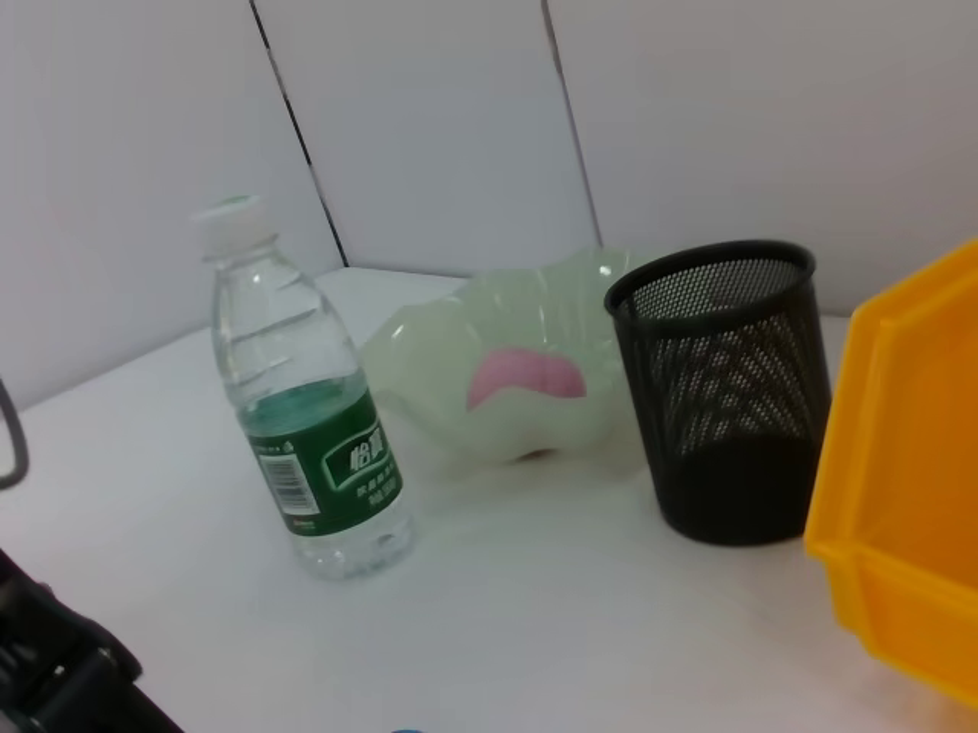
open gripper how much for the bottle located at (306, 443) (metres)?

I'd say 0.057 m.

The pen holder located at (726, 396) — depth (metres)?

That's 0.351 m.

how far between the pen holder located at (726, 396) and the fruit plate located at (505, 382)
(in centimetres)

roughly 15.0 cm

